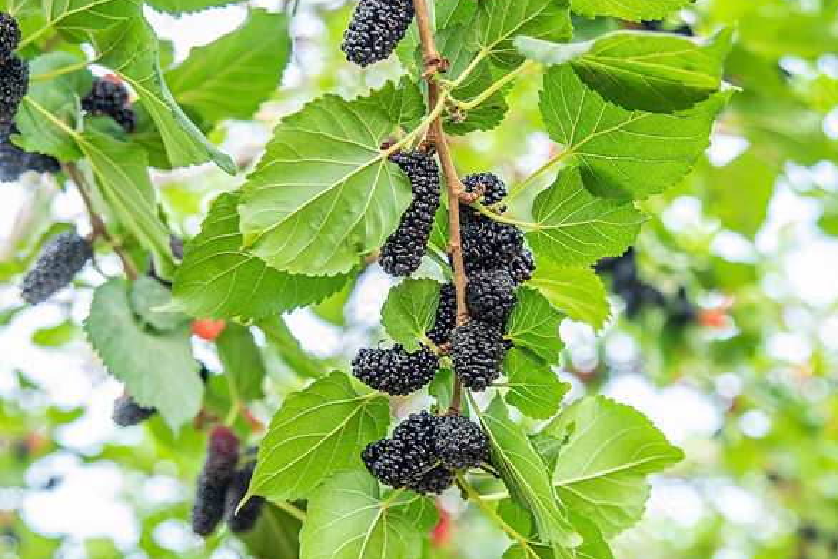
Could you tell me how far apart the cluster of mulberry at (428, 452) and the black mulberry at (412, 216) really are (centimeters)? Return JSON.
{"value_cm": 5.1}
how big is the cluster of mulberry at (428, 452) lengthwise
I need it in centimeters. Return JSON.
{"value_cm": 2.7}
The black mulberry at (412, 216) — depth (centimeters)? Return JSON.
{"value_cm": 26.2}
Tell me the distance from the camera to the cluster of mulberry at (428, 452). I need it in centimeters. Return JSON.
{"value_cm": 27.1}
